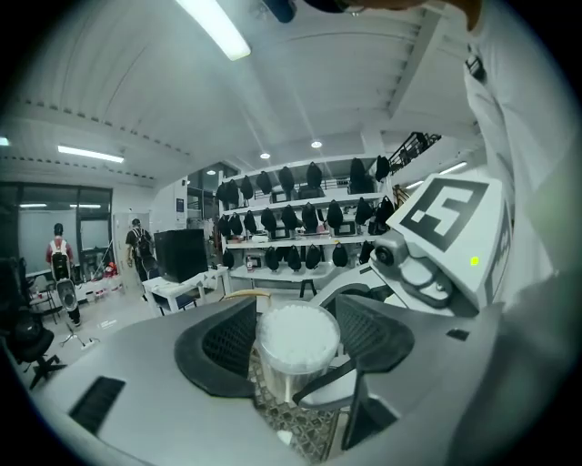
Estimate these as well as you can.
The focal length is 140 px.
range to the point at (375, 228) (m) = 1.26
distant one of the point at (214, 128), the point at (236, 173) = point at (236, 173)
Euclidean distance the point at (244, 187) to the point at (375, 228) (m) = 1.47
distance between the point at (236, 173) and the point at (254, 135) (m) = 5.32
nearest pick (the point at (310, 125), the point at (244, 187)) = point at (244, 187)
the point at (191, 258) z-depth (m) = 1.12
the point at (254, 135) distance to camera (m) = 2.07
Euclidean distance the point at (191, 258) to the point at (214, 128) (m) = 2.02
